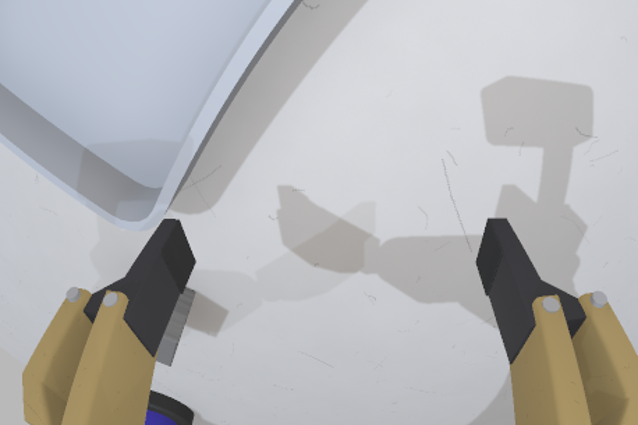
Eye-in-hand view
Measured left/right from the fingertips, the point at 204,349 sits 11.9 centimeters left.
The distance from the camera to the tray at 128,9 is 10.9 centimeters.
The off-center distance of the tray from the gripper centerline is 8.4 centimeters left.
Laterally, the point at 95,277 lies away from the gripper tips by 18.4 centimeters left.
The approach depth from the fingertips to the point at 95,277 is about 5.4 centimeters.
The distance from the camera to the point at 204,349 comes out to 25.4 centimeters.
